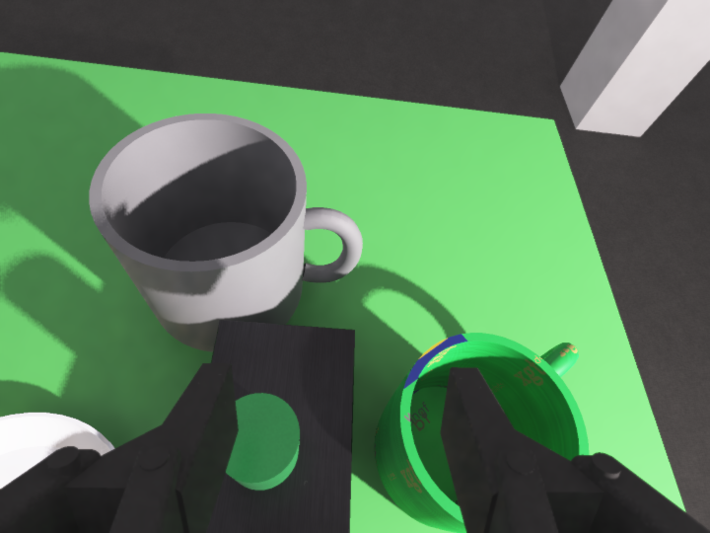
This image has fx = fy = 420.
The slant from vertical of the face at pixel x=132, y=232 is 0°.
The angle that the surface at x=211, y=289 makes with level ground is 90°.
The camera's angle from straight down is 32°.
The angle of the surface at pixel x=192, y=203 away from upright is 0°.
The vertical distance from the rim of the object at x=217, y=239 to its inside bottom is 8 centimetres.
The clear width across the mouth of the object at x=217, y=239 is 8 centimetres.
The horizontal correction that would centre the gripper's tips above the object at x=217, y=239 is 11 centimetres.
